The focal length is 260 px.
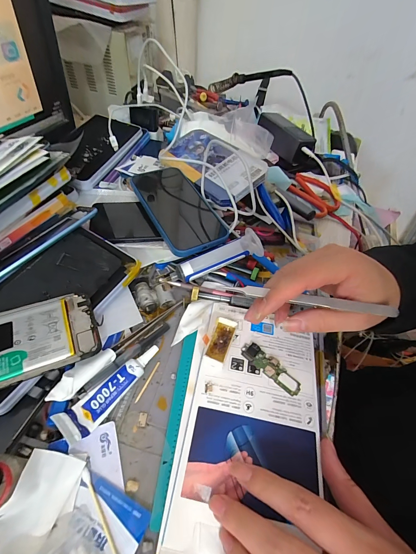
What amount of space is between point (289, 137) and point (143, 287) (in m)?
0.43

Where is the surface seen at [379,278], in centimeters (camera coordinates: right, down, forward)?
(14.6, 0.1, 22.4)

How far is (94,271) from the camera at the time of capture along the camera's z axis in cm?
29.2

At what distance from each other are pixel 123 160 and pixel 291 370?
40.8 cm

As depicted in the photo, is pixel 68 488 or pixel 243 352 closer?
pixel 68 488

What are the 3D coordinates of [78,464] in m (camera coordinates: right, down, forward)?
(-0.102, 0.148, 0.207)

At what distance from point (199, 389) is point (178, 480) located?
69 mm

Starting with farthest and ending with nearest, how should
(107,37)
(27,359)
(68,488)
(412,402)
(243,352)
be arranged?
1. (107,37)
2. (412,402)
3. (243,352)
4. (27,359)
5. (68,488)

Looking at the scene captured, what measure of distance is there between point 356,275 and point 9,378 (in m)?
0.29

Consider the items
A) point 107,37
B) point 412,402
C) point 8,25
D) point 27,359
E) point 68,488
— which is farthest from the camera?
point 107,37

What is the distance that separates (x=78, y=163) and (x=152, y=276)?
0.766ft

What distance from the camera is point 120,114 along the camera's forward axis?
490 mm

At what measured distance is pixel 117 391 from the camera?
24.0cm

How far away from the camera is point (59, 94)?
0.41m

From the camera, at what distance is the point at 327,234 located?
43.7 cm

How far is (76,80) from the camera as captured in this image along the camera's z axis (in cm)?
53.8

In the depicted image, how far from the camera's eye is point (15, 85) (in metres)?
0.35

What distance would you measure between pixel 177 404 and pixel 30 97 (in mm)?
452

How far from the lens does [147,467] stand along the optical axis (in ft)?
0.71

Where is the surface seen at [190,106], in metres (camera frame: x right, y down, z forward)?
(-0.042, -0.397, 0.612)

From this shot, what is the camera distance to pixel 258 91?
27.33 inches

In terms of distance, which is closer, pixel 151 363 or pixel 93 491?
pixel 93 491

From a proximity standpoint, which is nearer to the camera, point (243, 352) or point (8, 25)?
point (243, 352)
